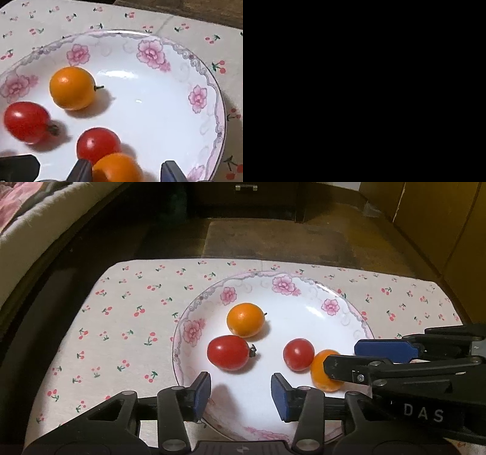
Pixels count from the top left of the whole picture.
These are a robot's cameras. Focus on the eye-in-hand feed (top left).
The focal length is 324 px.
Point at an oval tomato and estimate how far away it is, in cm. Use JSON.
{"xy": [27, 121], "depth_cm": 22.2}
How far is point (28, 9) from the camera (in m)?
0.393
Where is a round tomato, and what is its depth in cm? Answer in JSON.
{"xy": [98, 144], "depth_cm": 19.5}
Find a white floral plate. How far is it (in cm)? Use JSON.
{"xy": [203, 95], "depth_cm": 20.6}
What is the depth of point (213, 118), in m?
0.190
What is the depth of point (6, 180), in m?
0.170
